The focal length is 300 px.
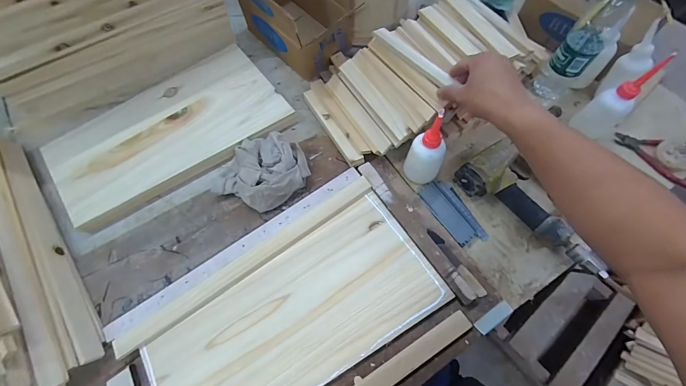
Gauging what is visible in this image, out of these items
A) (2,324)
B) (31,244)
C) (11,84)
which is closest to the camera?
(2,324)

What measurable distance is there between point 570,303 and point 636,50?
2.793 feet

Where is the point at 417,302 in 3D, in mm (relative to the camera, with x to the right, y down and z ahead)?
(114, 167, 463)

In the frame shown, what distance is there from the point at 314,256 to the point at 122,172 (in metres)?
0.39

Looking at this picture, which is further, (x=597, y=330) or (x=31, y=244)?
(x=597, y=330)

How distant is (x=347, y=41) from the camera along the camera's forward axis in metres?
0.70

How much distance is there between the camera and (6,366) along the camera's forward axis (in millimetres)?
359

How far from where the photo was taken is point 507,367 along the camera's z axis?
40.62 inches

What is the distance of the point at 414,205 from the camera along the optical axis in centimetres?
54.1

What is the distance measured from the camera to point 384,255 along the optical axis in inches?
19.53

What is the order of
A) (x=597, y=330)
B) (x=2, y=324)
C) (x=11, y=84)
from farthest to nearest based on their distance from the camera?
(x=597, y=330) → (x=11, y=84) → (x=2, y=324)

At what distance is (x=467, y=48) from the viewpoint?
1.792ft

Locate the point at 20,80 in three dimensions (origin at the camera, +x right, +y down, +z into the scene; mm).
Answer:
(-561, -196, 530)

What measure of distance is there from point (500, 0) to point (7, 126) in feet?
3.63

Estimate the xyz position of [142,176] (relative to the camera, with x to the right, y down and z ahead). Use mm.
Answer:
(-380, -31, 576)

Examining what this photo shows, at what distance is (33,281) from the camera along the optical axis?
437 mm

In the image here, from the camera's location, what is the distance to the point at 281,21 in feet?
1.88

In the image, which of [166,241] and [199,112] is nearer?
[166,241]

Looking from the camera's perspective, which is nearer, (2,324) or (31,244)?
(2,324)

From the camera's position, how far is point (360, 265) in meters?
0.49

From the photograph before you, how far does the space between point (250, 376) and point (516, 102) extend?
507mm

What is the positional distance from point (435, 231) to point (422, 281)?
0.09 metres

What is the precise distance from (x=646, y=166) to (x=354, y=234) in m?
0.56
